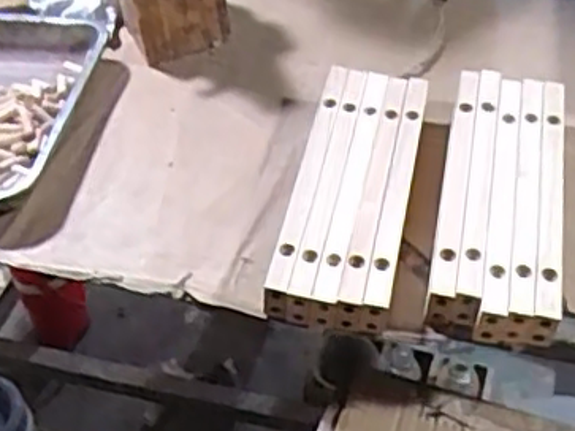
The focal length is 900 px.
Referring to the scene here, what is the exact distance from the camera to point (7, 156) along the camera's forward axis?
2.881 feet

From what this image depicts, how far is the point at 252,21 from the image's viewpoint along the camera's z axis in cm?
104.5

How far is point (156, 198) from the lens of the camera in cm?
84.0

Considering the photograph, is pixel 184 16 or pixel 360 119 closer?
pixel 360 119

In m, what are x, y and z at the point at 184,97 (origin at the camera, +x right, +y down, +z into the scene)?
(-0.111, -0.127, 0.960)

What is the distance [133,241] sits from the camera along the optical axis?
797 mm

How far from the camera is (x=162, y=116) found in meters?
0.936

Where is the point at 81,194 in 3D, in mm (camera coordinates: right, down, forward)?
(-198, -21, 858)

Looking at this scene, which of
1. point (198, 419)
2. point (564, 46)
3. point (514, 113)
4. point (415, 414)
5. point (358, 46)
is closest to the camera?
point (415, 414)

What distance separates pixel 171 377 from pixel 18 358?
0.923 feet

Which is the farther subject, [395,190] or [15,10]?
[15,10]

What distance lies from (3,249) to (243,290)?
224mm

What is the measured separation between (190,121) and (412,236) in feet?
0.961

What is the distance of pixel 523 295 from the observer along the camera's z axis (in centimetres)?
69.0

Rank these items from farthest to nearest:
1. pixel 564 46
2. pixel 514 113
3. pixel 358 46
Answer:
pixel 358 46 → pixel 564 46 → pixel 514 113

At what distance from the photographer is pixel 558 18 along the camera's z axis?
3.201ft

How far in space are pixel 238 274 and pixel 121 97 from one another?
26.4cm

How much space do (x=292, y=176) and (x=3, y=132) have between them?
0.294m

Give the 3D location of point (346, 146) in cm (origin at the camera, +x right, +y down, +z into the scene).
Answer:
(5.5, -6.5, 84.3)

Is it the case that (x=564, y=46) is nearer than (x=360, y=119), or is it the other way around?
(x=360, y=119)

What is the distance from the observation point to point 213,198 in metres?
0.871

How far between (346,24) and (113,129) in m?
0.330

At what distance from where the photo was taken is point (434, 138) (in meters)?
0.870
